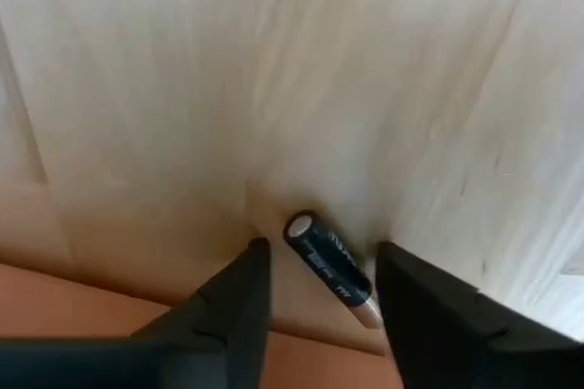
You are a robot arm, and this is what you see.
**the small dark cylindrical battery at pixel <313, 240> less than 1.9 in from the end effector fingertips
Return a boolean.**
true

